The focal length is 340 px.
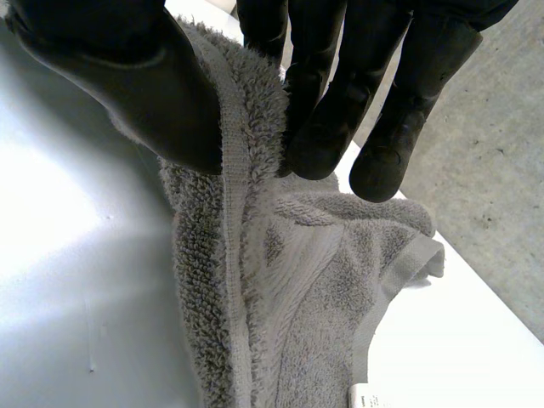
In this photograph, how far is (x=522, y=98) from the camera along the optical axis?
0.53 m

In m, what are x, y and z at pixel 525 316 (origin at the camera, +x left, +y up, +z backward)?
(-0.423, -0.190, -0.546)

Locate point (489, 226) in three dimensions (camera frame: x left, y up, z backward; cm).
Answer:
(-37.8, -4.4, -57.0)

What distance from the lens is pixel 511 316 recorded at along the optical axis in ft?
1.77

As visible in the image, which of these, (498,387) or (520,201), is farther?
(520,201)

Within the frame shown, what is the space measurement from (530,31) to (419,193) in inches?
11.94

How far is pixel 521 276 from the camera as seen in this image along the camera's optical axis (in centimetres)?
54.7

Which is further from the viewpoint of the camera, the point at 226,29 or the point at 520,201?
the point at 226,29

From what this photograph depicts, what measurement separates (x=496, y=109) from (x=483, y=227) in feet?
0.66

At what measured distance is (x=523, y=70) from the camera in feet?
1.74

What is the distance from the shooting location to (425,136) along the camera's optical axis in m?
0.62

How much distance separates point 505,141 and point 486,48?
16.0cm

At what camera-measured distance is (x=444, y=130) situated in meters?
0.61

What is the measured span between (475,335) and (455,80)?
0.42 m

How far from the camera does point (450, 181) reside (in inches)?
23.78

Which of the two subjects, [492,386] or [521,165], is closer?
[492,386]

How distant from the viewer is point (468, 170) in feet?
1.92
